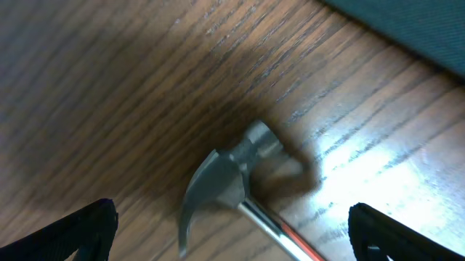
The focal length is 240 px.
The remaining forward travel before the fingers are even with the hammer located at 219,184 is 1 cm.
